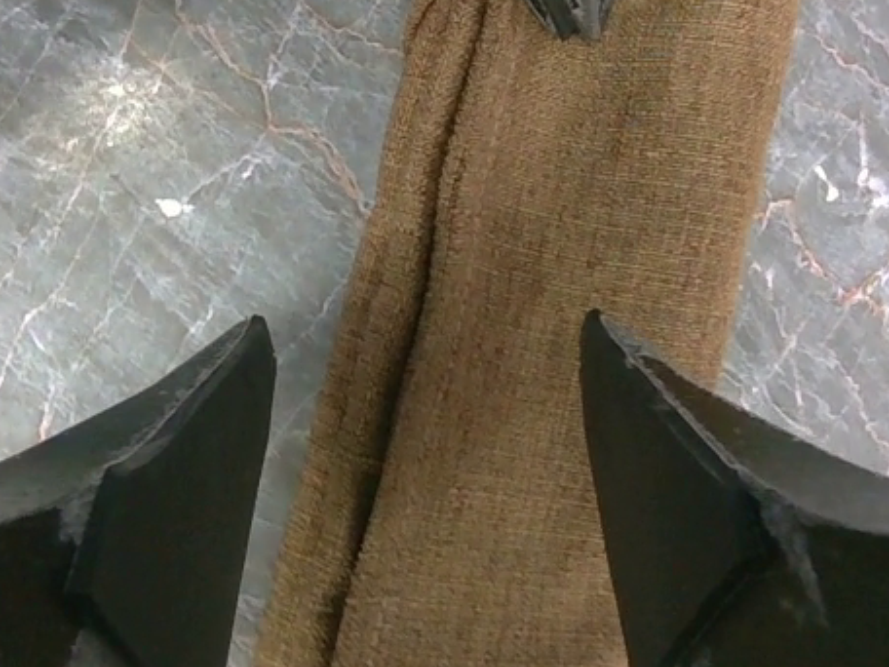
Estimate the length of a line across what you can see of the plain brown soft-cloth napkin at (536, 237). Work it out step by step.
True size ~ 7.9 cm
Endpoints: (378, 196), (736, 290)
Size in pixels = sqrt((736 - 378)**2 + (290 - 196)**2) = 370 px
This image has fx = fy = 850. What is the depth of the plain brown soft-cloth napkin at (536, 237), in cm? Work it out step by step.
Distance from the camera = focal length * true size / size in pixels = 850 * 7.9 / 370 = 18.1 cm
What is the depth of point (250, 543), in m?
0.170
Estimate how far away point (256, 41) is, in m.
0.170
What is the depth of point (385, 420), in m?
0.174
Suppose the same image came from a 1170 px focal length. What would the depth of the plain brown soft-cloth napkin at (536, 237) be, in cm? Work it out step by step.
Distance from the camera = focal length * true size / size in pixels = 1170 * 7.9 / 370 = 25.0 cm
